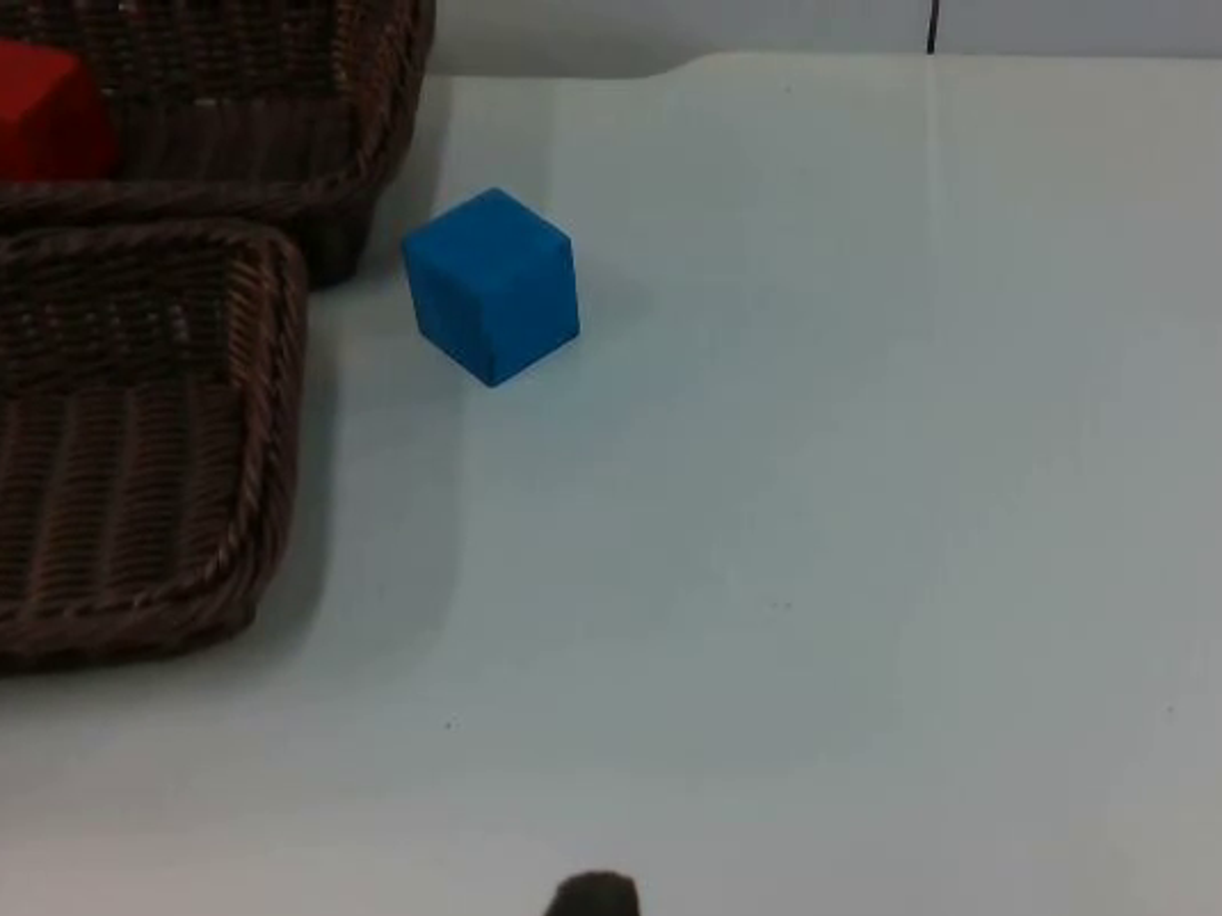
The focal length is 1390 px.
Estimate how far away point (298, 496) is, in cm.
53.2
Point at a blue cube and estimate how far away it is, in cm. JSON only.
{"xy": [492, 284], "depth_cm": 53.5}
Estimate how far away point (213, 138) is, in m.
0.655
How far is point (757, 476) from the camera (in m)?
0.537
